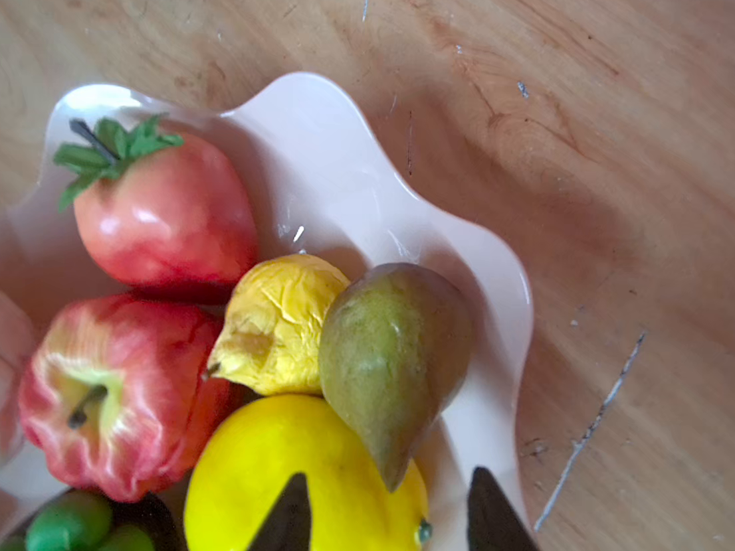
Only counting the approach direction, the pear @ [398, 338] is forward of the fingertip plane by 4.0 centimetres.
In the tool frame, the up-or-down offset from the tool line to the pear @ [398, 338] is 0.8 centimetres up.
The left/right gap between the gripper fingers and the pear @ [398, 338] measures 0.1 centimetres right.
